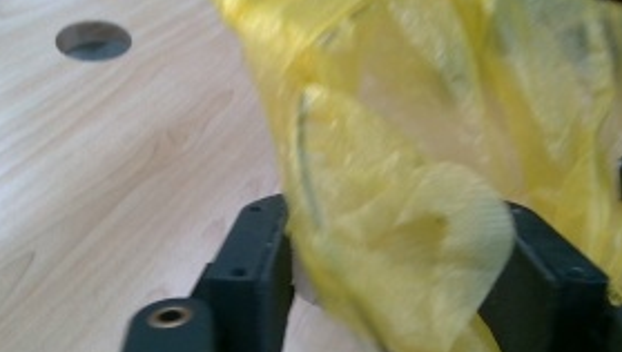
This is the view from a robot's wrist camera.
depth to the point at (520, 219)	9 cm
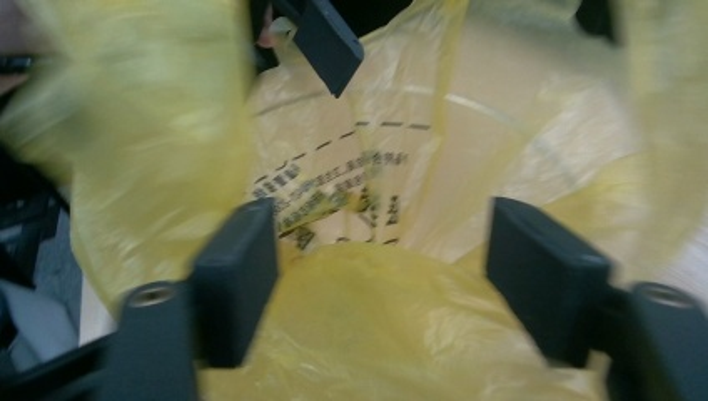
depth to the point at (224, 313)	7 cm
